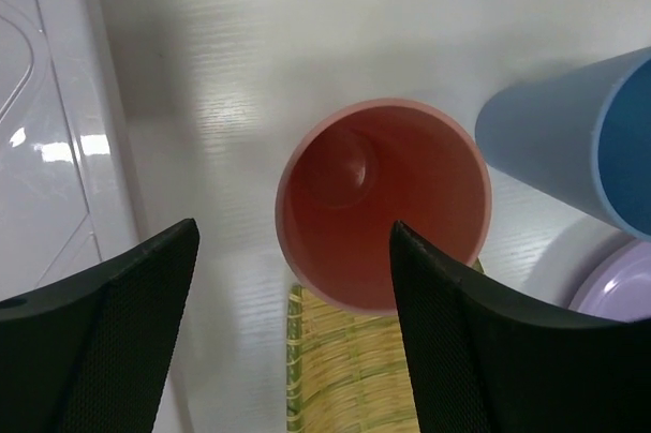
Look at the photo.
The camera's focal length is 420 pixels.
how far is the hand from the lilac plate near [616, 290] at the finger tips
That's about 0.293 m.
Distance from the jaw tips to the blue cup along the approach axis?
Roughly 0.050 m.
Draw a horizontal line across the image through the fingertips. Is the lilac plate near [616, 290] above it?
No.
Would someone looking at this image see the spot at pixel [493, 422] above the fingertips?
No.
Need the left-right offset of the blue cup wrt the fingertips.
0.120 m right or so.
